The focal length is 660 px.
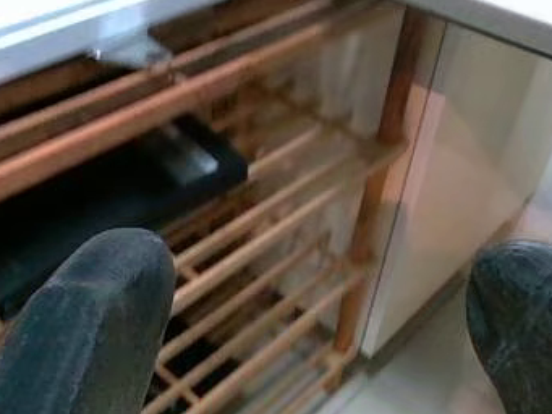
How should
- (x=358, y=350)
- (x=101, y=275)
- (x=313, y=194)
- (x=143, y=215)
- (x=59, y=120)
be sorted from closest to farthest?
(x=101, y=275), (x=59, y=120), (x=143, y=215), (x=313, y=194), (x=358, y=350)

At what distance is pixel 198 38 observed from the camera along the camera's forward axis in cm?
43.1

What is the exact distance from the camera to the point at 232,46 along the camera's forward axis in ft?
1.43

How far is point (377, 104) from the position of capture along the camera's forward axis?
2.221ft

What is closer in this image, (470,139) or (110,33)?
(110,33)

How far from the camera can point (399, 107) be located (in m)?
0.67

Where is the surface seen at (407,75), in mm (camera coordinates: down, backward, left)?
(-129, -644, -128)

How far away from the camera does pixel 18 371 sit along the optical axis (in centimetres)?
6.3

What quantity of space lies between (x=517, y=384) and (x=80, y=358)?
0.06 metres

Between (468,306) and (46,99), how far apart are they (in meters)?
0.32

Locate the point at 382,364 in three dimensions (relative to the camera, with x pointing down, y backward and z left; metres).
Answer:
(0.228, -0.948, -0.153)

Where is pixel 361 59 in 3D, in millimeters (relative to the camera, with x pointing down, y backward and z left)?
(-144, -637, -83)

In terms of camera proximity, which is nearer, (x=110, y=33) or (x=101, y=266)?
(x=101, y=266)

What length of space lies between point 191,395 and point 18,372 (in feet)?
2.12

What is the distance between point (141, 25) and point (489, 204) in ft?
2.27

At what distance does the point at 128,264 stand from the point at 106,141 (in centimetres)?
29.9

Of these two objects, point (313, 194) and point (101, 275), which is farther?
point (313, 194)

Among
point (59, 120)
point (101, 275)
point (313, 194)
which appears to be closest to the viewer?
point (101, 275)

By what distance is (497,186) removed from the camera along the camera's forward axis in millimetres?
947

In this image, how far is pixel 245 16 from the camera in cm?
46.3

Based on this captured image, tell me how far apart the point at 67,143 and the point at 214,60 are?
0.12 metres

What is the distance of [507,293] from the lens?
9.0cm

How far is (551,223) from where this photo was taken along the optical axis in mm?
1160
